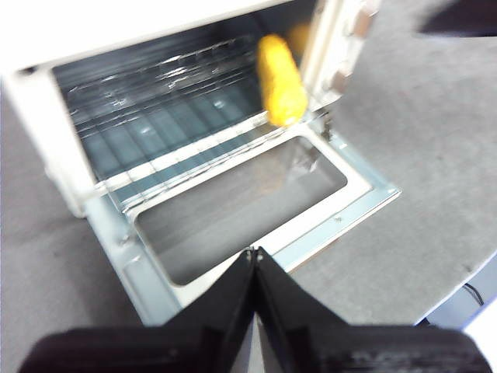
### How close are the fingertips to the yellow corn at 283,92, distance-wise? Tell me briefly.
That's about 29.6 cm.

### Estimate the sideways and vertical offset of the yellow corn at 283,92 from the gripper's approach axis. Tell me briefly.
The gripper should go 3.1 cm right and 3.2 cm up.

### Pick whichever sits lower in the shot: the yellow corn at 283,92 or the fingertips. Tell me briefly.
In the shot, the fingertips appear lower than the yellow corn at 283,92.

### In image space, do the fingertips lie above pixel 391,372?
Yes.

